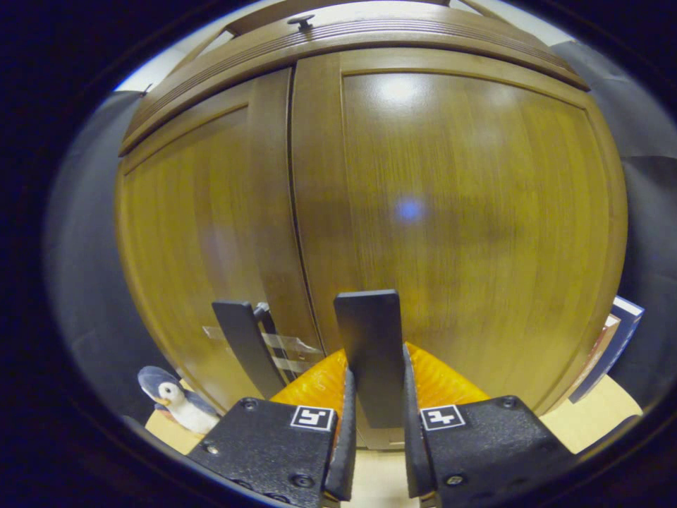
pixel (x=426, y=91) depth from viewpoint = 97 mm.
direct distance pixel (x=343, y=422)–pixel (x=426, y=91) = 196 mm.
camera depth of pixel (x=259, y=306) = 152 mm.
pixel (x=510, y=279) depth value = 118 mm.
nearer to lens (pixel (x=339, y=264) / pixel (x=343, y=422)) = Pixel (x=343, y=422).
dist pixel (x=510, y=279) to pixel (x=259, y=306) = 175 mm.
